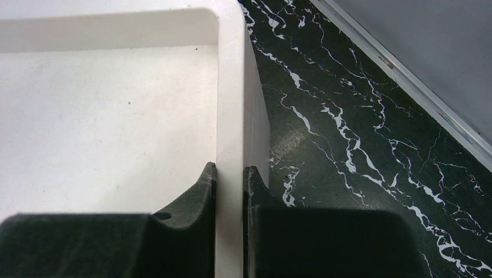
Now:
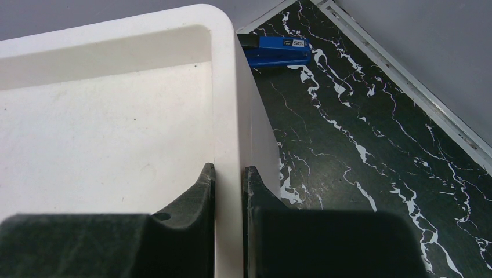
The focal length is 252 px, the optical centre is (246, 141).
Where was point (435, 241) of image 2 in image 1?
[358, 147]
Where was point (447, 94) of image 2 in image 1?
[367, 20]
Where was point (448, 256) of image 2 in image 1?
[368, 158]
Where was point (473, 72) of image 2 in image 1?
out of view
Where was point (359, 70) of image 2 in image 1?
[290, 4]
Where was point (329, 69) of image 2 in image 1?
[263, 5]
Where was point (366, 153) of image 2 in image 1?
[300, 79]
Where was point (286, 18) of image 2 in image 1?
out of view
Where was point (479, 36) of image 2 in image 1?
out of view
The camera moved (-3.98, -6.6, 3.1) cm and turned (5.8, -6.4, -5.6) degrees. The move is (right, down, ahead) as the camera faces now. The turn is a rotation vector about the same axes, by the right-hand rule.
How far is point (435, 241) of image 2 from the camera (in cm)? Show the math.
Match in image 1: (358, 147)
Lens distortion: small
With the camera's turn undone = (358, 147) rotated by (-5.8, 6.4, 5.6) degrees = (392, 187)
Shift in y = 187 − 241 = -54 px
Pixels from centre = 187 − 141 = 46 px
Depth = (focal length × move down − pixels from centre × move ahead) ÷ shift = (252 × (-6.6) − 46 × 3.1) ÷ (-54) = (-1663.2 − 142.6) ÷ (-54) = -1805.8 ÷ (-54) = 33.4 cm
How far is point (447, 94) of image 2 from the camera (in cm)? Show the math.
Match in image 1: (367, 20)
Lens distortion: small
With the camera's turn undone = (367, 20) rotated by (-5.8, 6.4, 5.6) degrees = (408, 57)
Shift in x = 408 − 447 = -39 px
Pixels from centre = 408 − 246 = 162 px
Depth = (focal length × move right − pixels from centre × move ahead) ÷ shift = (252 × (-3.98) − 162 × 3.1) ÷ (-39) = (-1002.96 − 502.2) ÷ (-39) = -1505.16 ÷ (-39) = 38.6 cm
